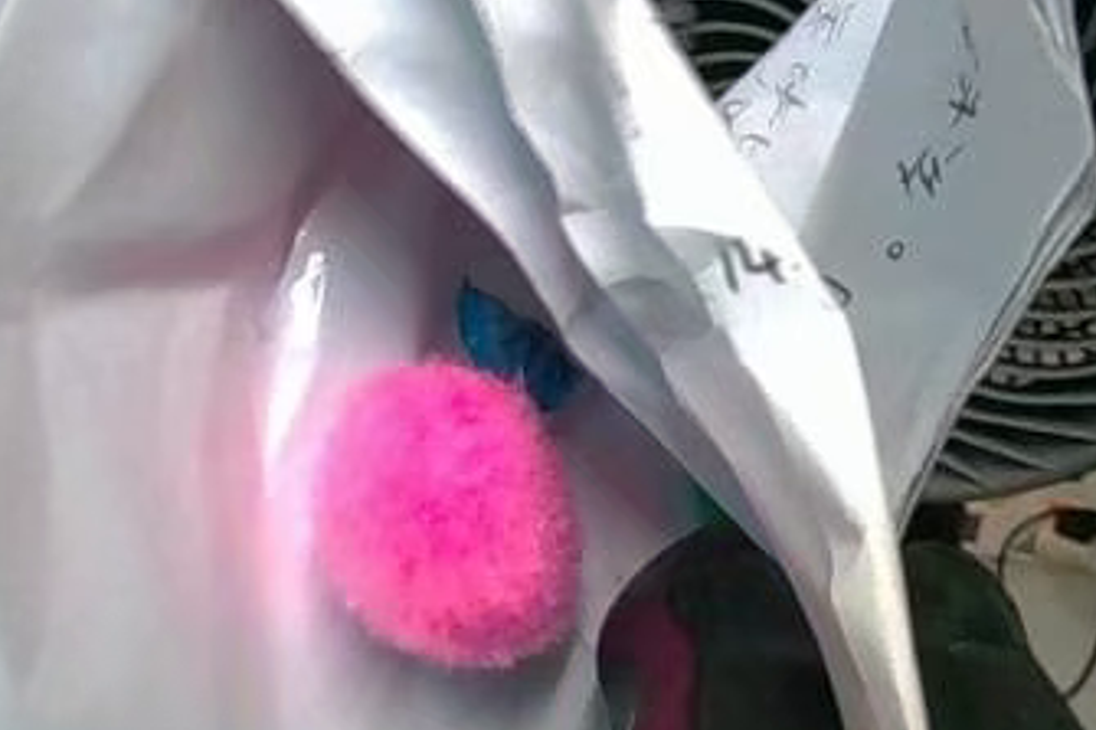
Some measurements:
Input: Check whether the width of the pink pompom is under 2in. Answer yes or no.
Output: Yes.
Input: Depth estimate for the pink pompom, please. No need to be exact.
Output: 4in.
